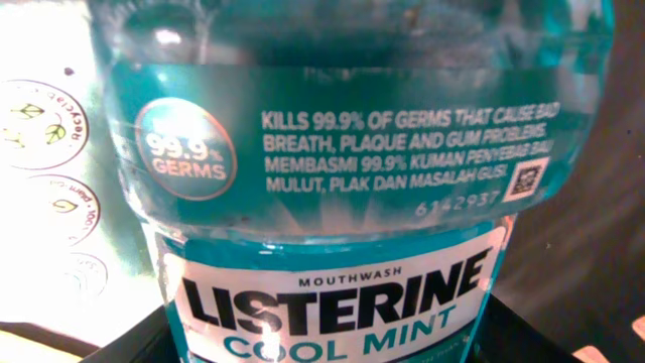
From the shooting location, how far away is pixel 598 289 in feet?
0.507

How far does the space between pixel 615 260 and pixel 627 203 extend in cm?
3.2

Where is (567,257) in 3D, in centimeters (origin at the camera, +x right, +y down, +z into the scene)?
(10.7, 3.3, 14.3)

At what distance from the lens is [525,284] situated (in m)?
0.149

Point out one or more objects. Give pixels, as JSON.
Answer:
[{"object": "teal mouthwash bottle", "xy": [343, 182]}]

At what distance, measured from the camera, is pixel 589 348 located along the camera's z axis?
0.175m

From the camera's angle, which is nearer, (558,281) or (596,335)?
(558,281)

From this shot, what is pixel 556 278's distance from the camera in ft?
0.488

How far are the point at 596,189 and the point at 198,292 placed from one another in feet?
0.479

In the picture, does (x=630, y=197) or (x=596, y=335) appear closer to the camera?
(x=630, y=197)

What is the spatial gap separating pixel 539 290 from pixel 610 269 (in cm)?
3.2

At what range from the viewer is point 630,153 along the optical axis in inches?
4.67

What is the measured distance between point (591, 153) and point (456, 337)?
100 mm

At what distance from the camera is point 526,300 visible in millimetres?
154

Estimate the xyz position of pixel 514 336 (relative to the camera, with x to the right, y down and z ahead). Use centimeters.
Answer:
(3.7, 3.0, 6.2)

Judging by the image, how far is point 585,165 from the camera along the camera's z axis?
0.395 feet

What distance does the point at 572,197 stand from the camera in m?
0.127
